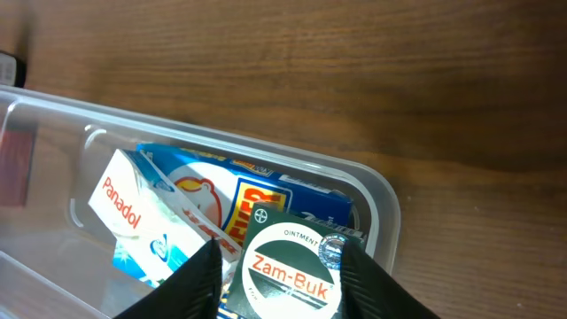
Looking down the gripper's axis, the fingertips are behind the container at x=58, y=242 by 16.3 cm.
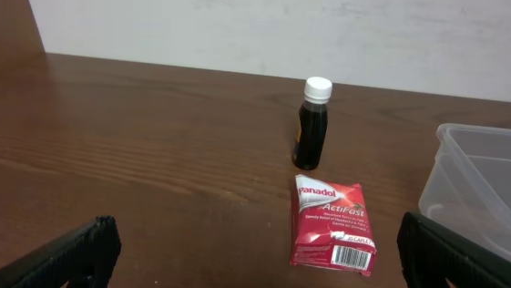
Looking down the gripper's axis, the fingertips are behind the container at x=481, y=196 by 10.6 cm.
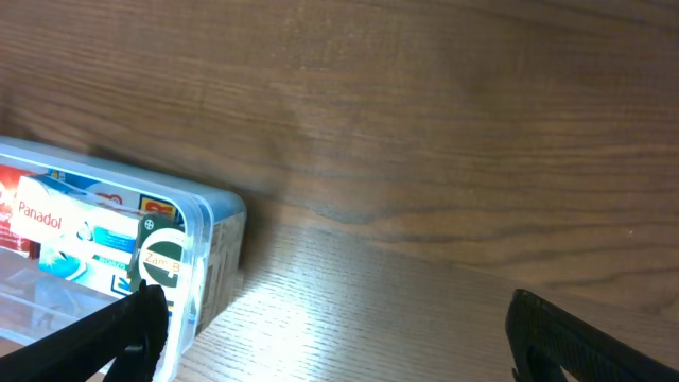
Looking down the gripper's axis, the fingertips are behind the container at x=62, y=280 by 20.5 cm.
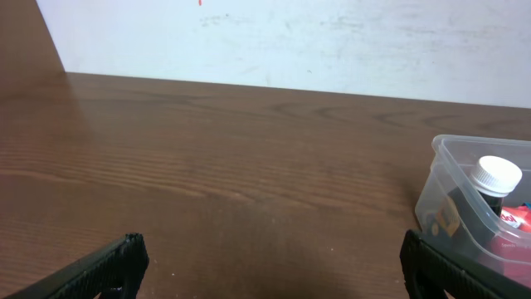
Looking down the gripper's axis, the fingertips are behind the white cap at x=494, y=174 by 10.2 cm.
